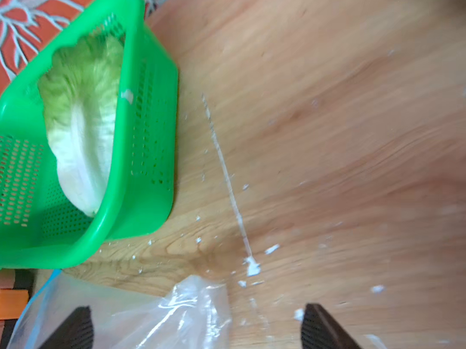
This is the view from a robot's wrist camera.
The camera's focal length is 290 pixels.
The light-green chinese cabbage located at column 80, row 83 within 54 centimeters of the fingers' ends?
yes
